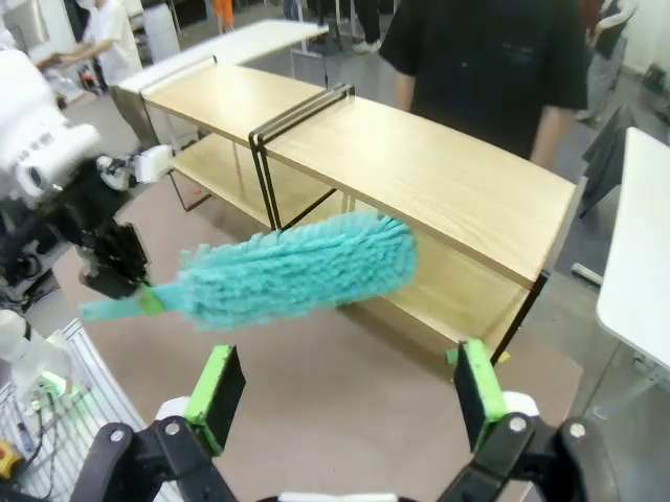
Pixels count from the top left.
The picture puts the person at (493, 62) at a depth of 644 mm.
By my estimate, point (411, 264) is 461 mm from the camera.
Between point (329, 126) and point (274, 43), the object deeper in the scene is point (274, 43).
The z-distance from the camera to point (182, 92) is 679 mm.
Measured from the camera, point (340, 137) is 514 mm away.
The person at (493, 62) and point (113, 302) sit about 773 mm from each other.
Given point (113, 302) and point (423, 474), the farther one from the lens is point (423, 474).
